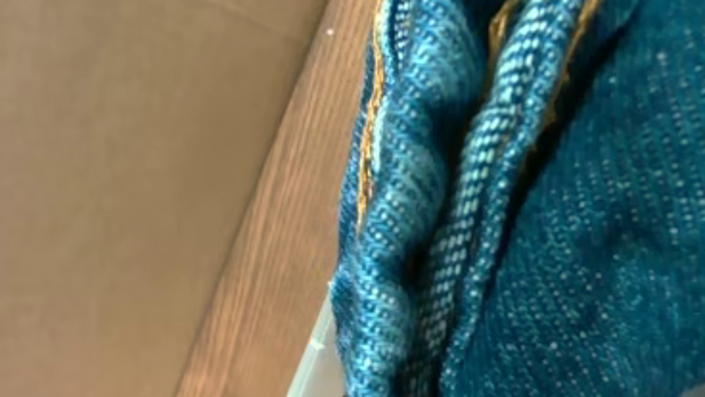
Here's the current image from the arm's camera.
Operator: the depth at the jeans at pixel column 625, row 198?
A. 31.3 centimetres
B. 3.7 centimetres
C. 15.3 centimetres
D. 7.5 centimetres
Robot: D. 7.5 centimetres
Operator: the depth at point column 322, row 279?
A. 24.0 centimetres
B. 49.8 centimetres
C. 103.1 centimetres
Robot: B. 49.8 centimetres
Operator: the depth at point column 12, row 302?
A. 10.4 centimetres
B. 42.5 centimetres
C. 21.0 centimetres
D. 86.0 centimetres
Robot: B. 42.5 centimetres
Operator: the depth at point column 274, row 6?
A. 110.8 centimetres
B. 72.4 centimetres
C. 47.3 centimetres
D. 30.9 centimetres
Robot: C. 47.3 centimetres
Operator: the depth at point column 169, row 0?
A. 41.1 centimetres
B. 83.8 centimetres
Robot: A. 41.1 centimetres
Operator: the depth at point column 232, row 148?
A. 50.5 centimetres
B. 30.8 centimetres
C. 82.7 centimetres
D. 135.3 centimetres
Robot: A. 50.5 centimetres
